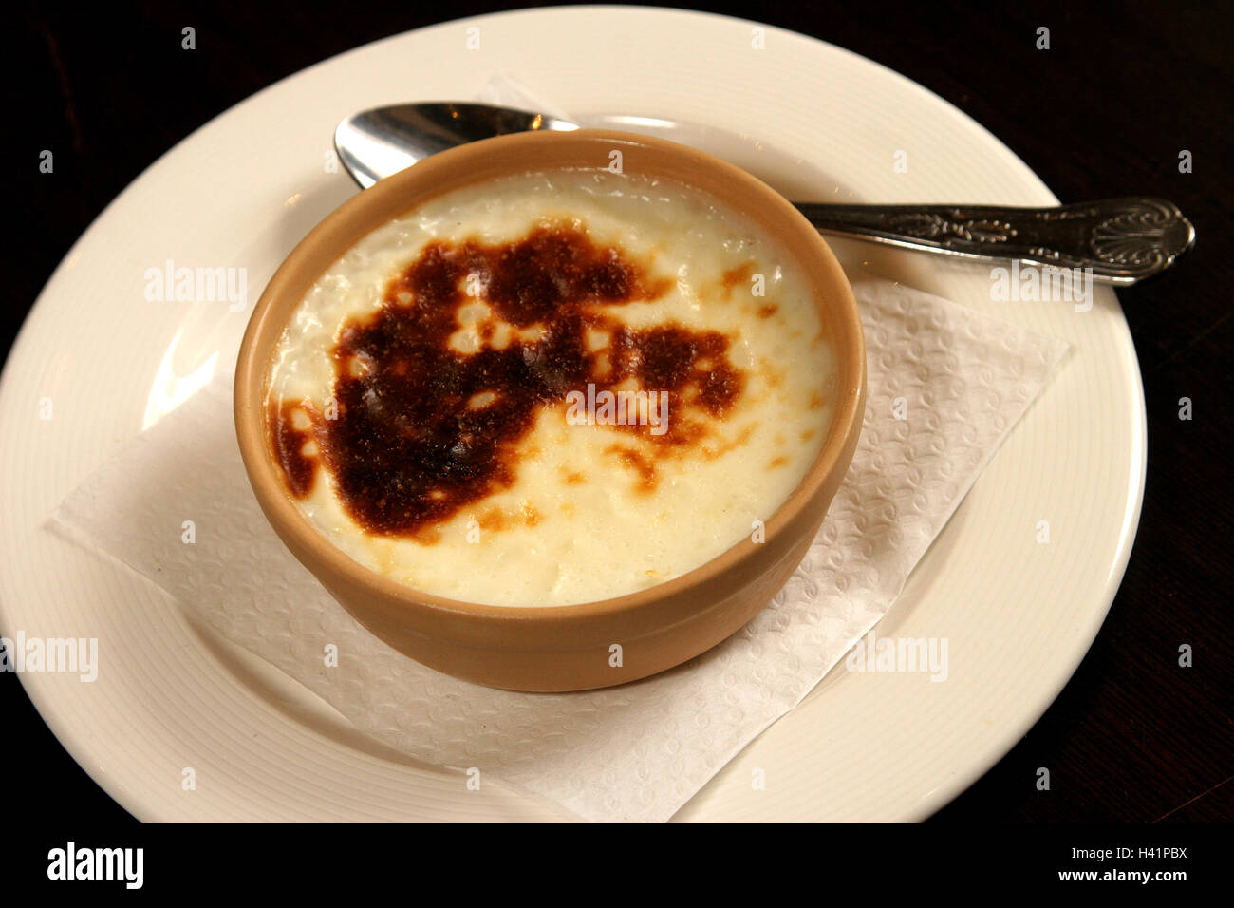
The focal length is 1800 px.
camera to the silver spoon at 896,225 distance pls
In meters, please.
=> about 0.37 m
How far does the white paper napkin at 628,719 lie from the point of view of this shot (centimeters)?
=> about 32 cm
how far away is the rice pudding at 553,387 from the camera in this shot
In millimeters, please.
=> about 336 mm
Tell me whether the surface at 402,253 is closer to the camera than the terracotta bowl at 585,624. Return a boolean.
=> false
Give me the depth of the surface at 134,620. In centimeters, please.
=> about 34 cm
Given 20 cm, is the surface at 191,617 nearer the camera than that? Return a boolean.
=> false
